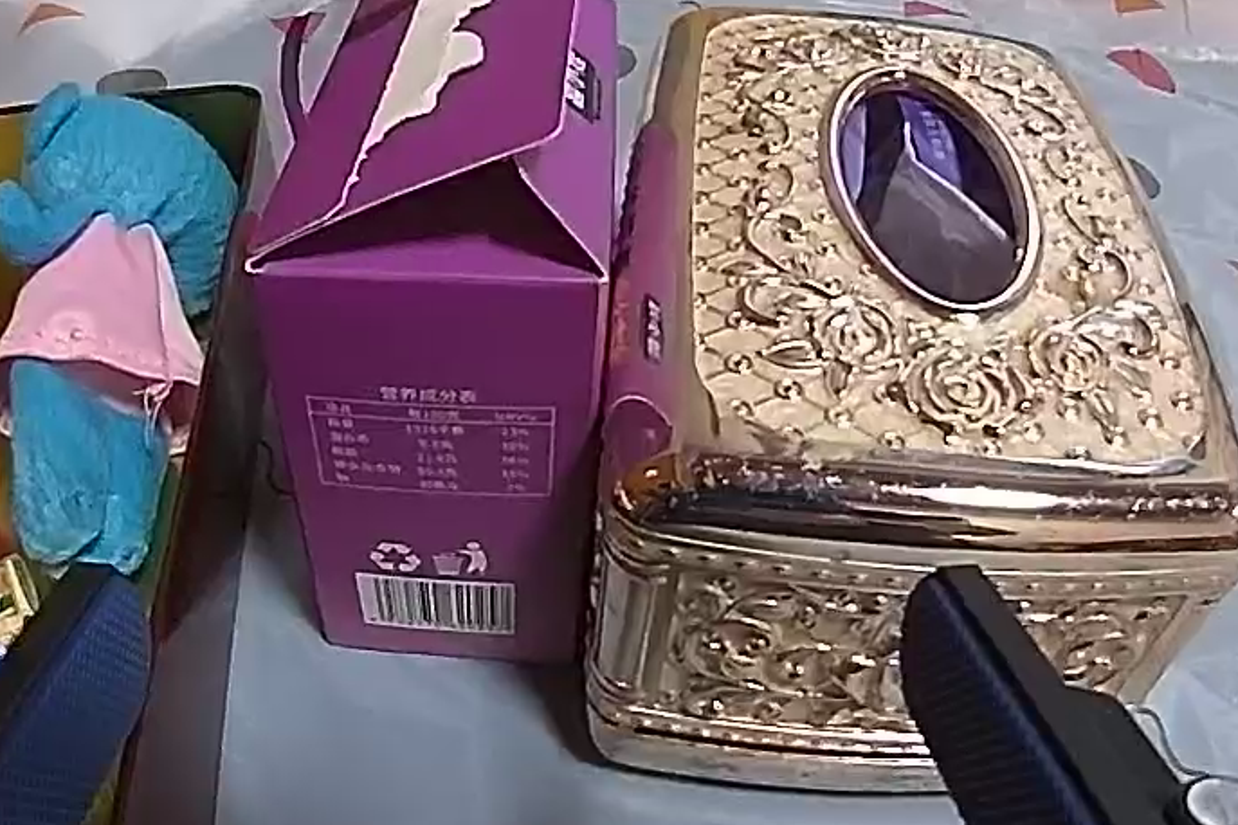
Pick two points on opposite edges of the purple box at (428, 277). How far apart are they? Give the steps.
Actual size ≈ 5.9 cm
Edge pixels: (247, 264), (606, 291)
Apparent size = √((606 − 247)² + (291 − 264)²) = 360 px
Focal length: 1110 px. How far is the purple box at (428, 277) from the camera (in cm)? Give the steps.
Depth = focal length × actual size / apparent size = 1110 × 5.9 / 360 = 18.2 cm
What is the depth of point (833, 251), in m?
0.202
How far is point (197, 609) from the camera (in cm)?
21.9
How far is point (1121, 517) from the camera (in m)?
0.160
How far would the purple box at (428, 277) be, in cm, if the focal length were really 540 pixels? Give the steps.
Depth = focal length × actual size / apparent size = 540 × 5.9 / 360 = 8.8 cm
